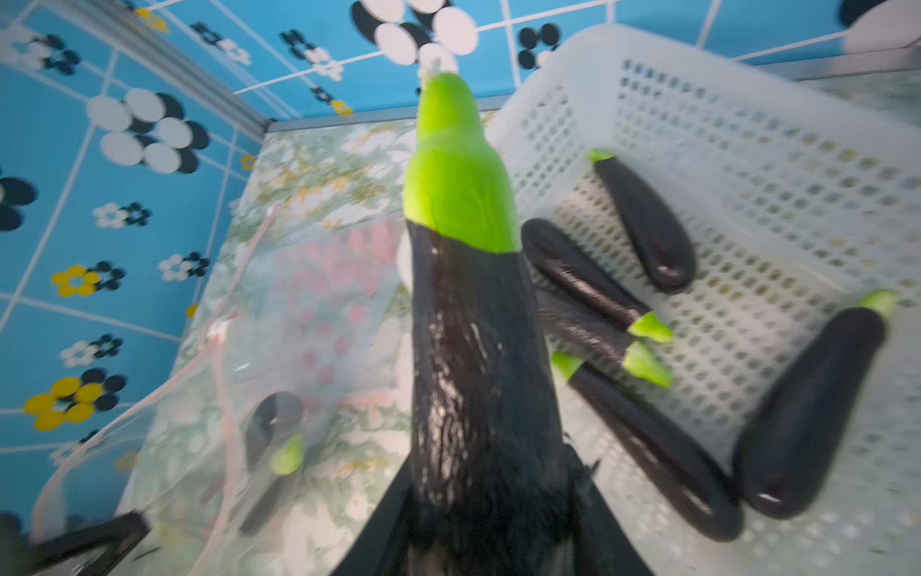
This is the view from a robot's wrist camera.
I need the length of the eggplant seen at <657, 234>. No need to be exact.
It's 119 mm long.
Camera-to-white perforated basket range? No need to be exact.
Around 225 mm.
